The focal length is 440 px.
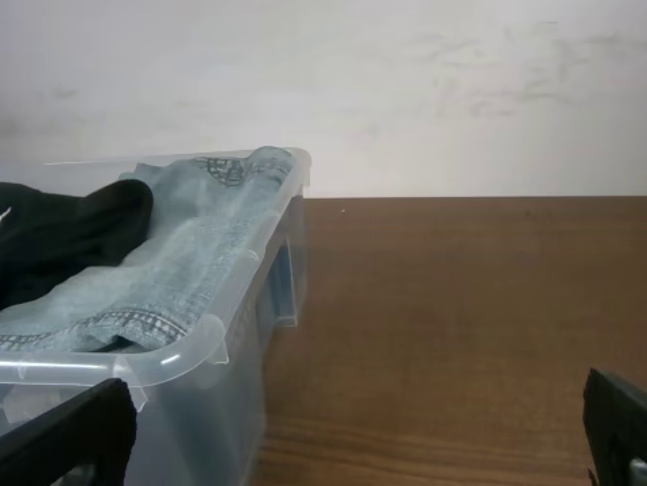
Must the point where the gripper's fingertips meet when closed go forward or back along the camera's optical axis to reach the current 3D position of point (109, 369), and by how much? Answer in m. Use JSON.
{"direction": "forward", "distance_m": 0.083}

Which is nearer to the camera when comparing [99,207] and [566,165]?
[99,207]

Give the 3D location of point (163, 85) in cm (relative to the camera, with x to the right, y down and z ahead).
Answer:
(-22.6, -22.3, 62.6)

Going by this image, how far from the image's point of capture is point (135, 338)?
20.4 centimetres

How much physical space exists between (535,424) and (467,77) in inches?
16.14

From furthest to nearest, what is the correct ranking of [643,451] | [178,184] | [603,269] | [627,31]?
[627,31] → [603,269] → [178,184] → [643,451]

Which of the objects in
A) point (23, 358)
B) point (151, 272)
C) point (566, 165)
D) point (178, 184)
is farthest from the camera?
point (566, 165)

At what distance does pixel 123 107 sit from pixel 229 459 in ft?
1.909

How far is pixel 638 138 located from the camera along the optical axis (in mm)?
518

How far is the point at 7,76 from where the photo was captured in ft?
2.216

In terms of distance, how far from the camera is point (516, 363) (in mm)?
327

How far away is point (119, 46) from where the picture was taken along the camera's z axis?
0.612 m

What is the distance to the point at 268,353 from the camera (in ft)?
1.209

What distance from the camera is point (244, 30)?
22.15 inches

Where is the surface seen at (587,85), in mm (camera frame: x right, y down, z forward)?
(313, -187, 503)

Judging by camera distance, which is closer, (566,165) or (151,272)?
(151,272)

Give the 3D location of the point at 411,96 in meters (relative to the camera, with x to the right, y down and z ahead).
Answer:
(0.114, -0.188, 0.555)

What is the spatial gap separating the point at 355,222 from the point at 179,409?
1.314ft

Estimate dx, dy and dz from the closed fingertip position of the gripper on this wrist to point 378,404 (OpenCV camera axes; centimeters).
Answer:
(3.5, 8.0, 21.4)

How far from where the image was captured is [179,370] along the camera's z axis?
0.178 metres

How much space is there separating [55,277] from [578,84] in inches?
22.33

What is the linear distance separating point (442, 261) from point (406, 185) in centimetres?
18.2

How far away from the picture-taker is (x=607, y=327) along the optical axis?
35.0 cm

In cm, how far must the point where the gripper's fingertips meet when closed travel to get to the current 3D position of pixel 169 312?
14.4

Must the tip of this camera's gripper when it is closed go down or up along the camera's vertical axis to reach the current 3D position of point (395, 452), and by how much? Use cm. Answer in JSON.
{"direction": "down", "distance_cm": 9.8}

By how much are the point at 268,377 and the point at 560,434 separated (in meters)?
0.208

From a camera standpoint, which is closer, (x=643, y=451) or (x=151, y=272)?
(x=643, y=451)
